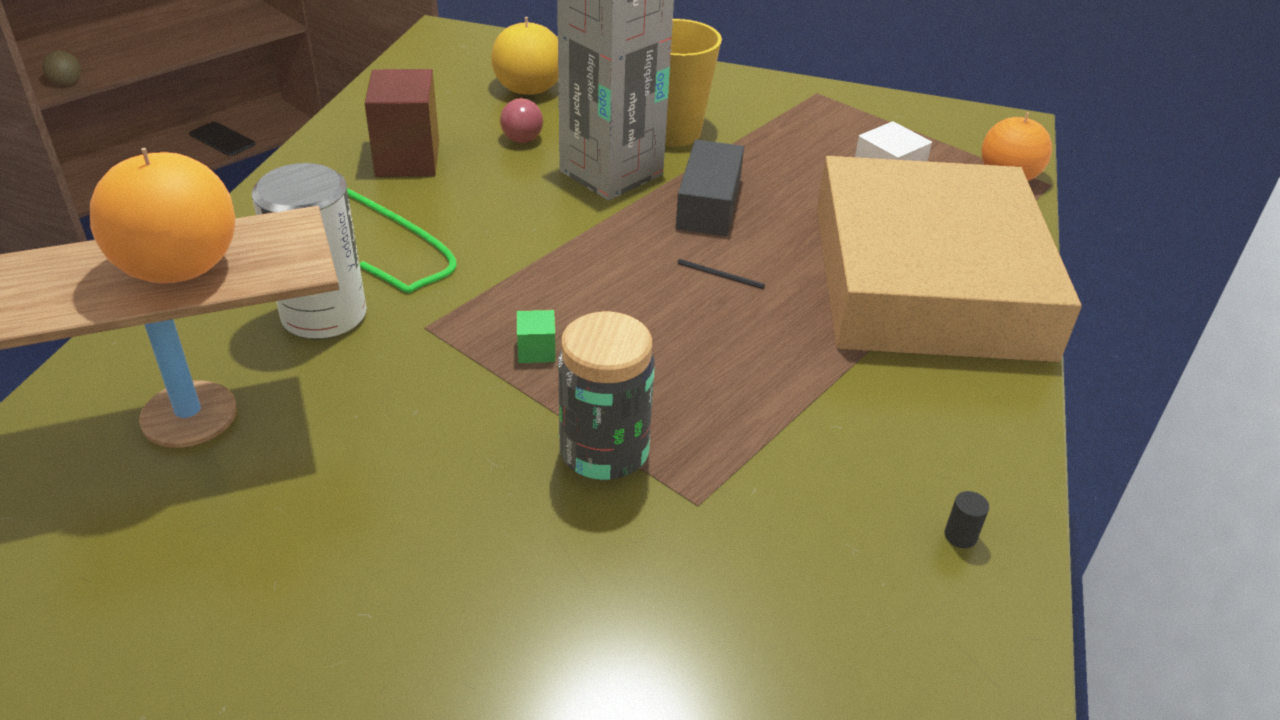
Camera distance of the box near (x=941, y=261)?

33.0 inches

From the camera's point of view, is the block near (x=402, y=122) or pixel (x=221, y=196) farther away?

the block near (x=402, y=122)

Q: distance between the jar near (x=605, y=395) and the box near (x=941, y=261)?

12.8 inches

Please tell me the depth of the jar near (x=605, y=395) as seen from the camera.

26.3 inches

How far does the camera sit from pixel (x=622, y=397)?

26.5 inches

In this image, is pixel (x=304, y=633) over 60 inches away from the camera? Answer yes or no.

no

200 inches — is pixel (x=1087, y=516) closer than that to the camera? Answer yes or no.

yes

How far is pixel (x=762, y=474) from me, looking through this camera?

29.0 inches

